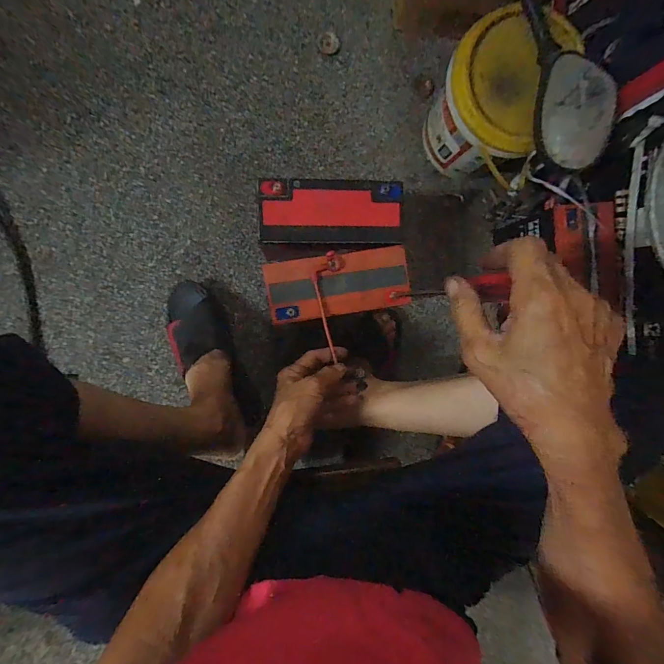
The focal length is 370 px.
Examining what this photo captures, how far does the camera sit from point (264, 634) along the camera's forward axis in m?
0.25

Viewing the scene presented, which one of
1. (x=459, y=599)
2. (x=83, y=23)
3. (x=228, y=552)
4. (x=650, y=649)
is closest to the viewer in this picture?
(x=650, y=649)

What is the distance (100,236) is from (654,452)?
85.4cm

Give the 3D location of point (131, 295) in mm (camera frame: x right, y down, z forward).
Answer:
(-315, -57, 575)

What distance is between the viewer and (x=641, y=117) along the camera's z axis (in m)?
0.45

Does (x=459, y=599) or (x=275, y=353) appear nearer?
(x=459, y=599)

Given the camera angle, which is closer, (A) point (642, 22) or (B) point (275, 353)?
(A) point (642, 22)

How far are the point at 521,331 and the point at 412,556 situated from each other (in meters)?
0.32

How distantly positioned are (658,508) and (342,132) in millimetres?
708

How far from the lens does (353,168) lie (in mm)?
605

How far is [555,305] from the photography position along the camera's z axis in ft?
0.67

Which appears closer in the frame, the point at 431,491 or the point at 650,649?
the point at 650,649

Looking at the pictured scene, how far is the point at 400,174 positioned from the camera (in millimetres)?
617

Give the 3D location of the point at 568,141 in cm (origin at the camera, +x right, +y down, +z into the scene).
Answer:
(28.3, -22.8, 43.8)

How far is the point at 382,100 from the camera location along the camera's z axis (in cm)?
60.7

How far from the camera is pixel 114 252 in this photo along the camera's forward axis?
1.858 ft

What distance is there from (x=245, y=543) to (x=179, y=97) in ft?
2.04

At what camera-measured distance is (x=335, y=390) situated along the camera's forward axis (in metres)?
0.44

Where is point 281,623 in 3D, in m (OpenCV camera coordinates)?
(-0.037, 0.210, 0.263)

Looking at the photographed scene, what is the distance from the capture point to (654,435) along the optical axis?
49.6 centimetres

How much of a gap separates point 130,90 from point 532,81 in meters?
0.56

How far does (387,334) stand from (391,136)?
33.2 cm

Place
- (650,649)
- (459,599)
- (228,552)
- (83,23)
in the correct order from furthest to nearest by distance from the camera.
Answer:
(83,23), (459,599), (228,552), (650,649)
